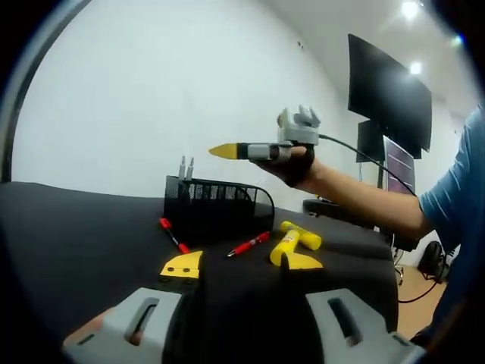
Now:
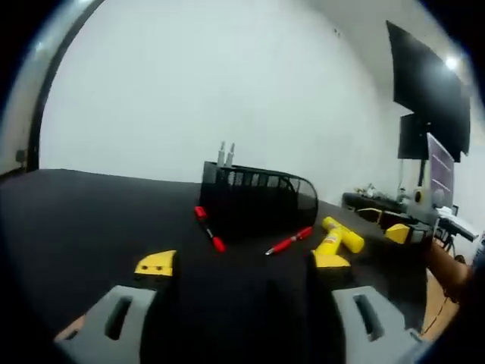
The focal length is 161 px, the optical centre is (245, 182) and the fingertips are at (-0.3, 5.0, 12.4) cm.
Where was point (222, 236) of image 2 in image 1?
[187, 243]
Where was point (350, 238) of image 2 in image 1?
[307, 237]
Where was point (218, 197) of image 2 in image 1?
[181, 208]
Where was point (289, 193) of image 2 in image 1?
[247, 202]
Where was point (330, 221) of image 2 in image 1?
[288, 225]
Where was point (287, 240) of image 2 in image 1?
[247, 243]
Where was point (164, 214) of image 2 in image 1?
[132, 226]
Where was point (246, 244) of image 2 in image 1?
[209, 249]
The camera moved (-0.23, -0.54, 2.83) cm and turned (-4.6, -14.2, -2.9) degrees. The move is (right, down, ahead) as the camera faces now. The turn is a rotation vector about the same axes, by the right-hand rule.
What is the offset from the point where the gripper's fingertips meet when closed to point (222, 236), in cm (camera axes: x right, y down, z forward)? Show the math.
Same point in image 1: (187, 243)
Lens distortion: too large to triangulate
Depth: about 22.7 cm
Right of the camera: about -3.5 cm
Down from the camera: about 8.1 cm
From the fingertips = (right, down, depth) - fingertips = (-3.5, 8.1, 22.7) - (-0.3, 5.0, 12.4) = (-3.2, 3.1, 10.3) cm
Is that point where the fingertips would close? no
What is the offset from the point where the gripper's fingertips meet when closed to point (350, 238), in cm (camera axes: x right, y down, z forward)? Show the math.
Same point in image 1: (307, 237)
Lens distortion: too large to triangulate
Depth: about 22.7 cm
Right of the camera: about 18.5 cm
Down from the camera: about 9.9 cm
From the fingertips = (right, down, depth) - fingertips = (18.5, 9.9, 22.7) - (-0.3, 5.0, 12.4) = (18.8, 4.9, 10.3) cm
Is that point where the fingertips would close? no
